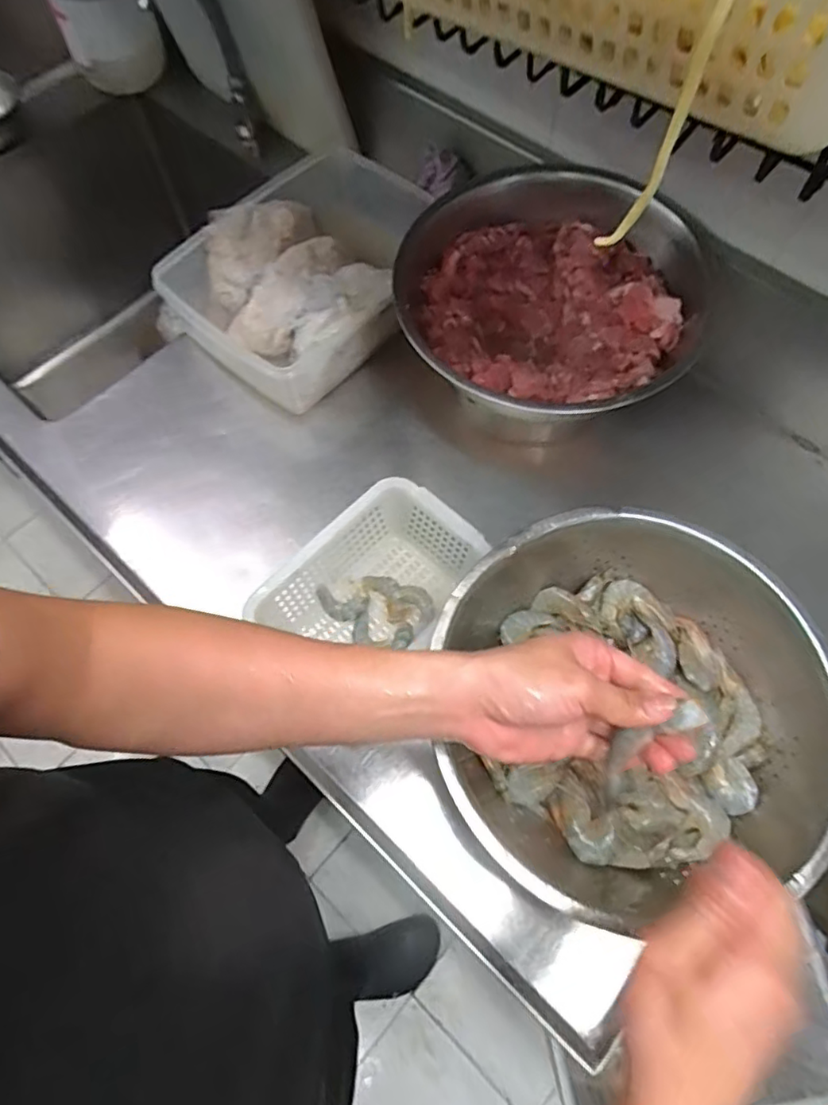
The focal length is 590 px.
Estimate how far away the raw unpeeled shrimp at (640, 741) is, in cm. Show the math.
Endpoints: (604, 790), (702, 708)
True size ≈ 8.1 cm
Size in pixels = √((702 − 604)² + (790 − 708)²) = 128 px
Depth = focal length × true size / size in pixels = 590 × 8.1 / 128 = 37.3 cm
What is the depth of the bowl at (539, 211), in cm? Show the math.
Endpoints: (394, 305), (706, 305)
True size ≈ 35.4 cm
Size in pixels = 706 − 394 = 312 px
Depth = focal length × true size / size in pixels = 590 × 35.4 / 312 = 66.9 cm
